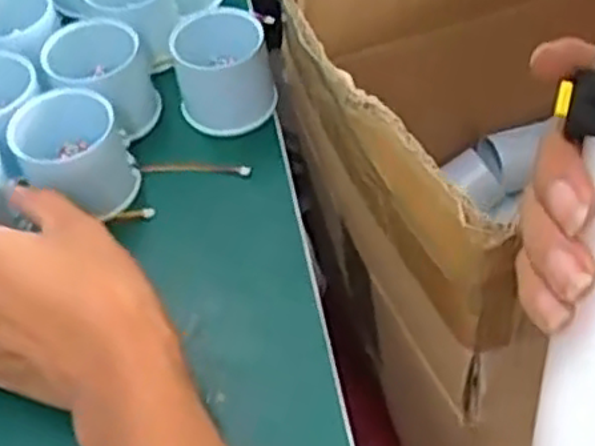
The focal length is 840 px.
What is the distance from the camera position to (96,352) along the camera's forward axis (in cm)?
34.1

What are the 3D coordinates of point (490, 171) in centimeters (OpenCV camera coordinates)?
(15.9, -4.3, 67.6)

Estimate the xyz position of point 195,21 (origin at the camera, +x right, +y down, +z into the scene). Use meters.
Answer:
(-0.058, -0.116, 0.487)

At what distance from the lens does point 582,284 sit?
22.2 centimetres

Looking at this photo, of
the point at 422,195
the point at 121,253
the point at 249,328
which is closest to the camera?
the point at 422,195

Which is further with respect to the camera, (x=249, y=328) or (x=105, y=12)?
(x=105, y=12)

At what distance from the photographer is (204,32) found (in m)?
0.490

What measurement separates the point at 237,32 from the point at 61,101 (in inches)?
4.09

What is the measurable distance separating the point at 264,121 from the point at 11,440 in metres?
0.208

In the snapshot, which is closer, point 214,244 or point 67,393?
point 67,393

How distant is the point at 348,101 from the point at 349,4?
201 mm

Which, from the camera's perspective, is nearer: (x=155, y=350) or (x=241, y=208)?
(x=155, y=350)

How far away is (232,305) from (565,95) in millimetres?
232

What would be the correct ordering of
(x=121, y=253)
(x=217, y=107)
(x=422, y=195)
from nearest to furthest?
(x=422, y=195) → (x=121, y=253) → (x=217, y=107)

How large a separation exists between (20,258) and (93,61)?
7.04 inches

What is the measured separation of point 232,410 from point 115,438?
8.3 centimetres

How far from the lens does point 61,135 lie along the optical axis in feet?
1.495

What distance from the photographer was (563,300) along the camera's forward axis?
8.92 inches

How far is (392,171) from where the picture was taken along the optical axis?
359 millimetres

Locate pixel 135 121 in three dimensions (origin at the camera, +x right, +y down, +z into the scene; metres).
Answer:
(-0.091, -0.058, 0.491)

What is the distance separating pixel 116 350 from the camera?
1.105 feet

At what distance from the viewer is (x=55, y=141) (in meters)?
0.457

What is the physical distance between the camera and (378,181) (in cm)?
37.9
